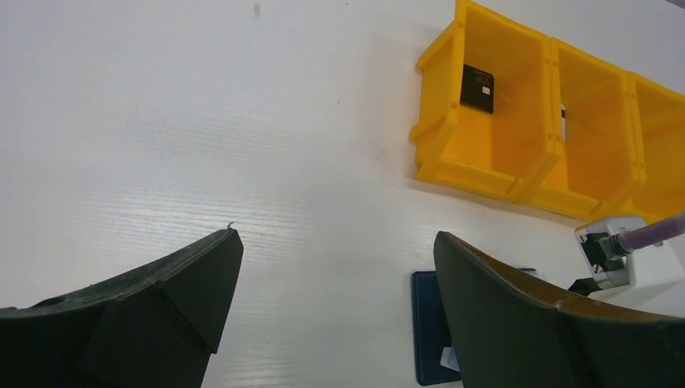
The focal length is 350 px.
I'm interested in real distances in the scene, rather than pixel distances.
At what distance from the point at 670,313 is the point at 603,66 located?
0.33m

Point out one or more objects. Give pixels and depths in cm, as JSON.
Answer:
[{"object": "dark flat card", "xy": [478, 86], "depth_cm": 42.7}]

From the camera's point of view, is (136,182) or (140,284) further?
(136,182)

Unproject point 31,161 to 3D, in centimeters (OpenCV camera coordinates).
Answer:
(-24.0, -2.8, 26.3)

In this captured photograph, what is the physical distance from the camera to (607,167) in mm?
403

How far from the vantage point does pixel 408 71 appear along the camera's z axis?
0.40m

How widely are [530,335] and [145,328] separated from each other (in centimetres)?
8.4

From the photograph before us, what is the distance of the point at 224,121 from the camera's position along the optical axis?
31.8 cm

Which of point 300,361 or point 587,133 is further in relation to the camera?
point 587,133

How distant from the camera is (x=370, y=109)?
372mm

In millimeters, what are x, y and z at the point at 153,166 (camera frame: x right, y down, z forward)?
(-161, -26, 291)

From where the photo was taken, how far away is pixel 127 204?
27.8cm

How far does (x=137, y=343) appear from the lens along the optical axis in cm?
7.8

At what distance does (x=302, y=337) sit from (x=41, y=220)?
219 millimetres

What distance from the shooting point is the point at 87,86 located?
28.7 cm

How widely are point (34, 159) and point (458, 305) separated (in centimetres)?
31.9

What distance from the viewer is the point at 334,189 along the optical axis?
339 millimetres

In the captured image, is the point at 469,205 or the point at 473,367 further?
the point at 469,205
